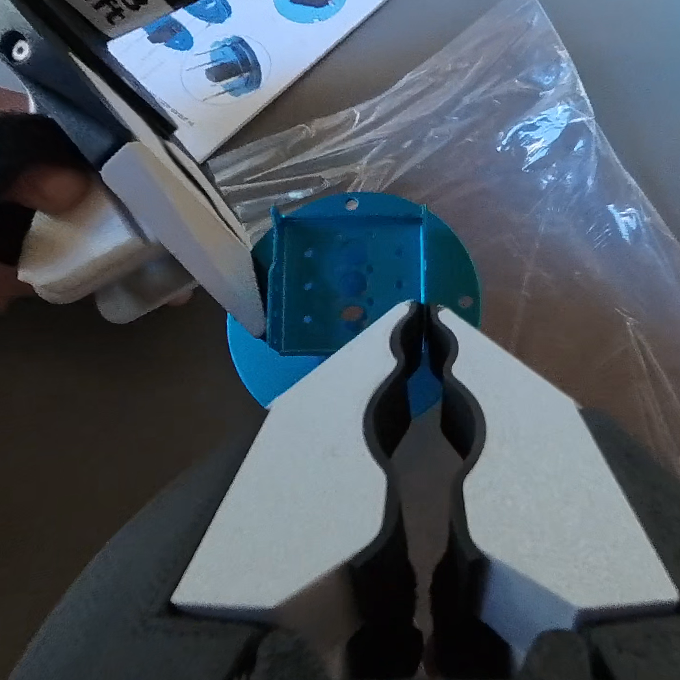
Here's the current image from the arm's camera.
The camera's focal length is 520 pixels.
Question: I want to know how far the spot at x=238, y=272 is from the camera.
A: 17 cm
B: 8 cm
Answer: A

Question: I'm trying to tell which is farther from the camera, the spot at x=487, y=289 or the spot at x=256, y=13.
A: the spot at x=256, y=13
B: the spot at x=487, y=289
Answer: A

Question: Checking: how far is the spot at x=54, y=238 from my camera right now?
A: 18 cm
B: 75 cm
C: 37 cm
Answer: A

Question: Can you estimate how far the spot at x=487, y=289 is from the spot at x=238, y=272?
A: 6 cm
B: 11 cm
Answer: B

